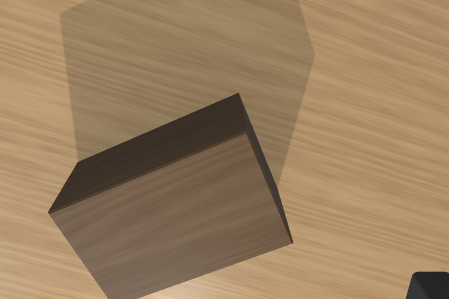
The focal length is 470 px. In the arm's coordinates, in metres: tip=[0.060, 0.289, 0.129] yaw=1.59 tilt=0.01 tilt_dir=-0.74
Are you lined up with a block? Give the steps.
Block: pixel (173, 204)
Where the gripper would land: (203, 180)
Offset right in the picture ≈ -0.010 m
Offset up in the picture ≈ -0.009 m
Picture right, in the arm's axes = (cos(yaw), sin(yaw)) = (cos(1.59), sin(1.59)) = (-0.019, 1.000)
Picture up, in the arm's axes = (-sin(yaw), cos(yaw)) = (-1.000, -0.019)
Move = offset right · picture right + offset up · picture up = -0.010 · (-0.019, 1.000) + (-0.009) · (-1.000, -0.019) = (0.009, -0.010) m
Target = tip + move = (0.060, 0.289) + (0.009, -0.010) = (0.069, 0.279) m
Distance to move = √(0.009² + (-0.010)²) = 0.013 m
Lined up (within 0.02 m)? 0.013 < 0.02, so yes
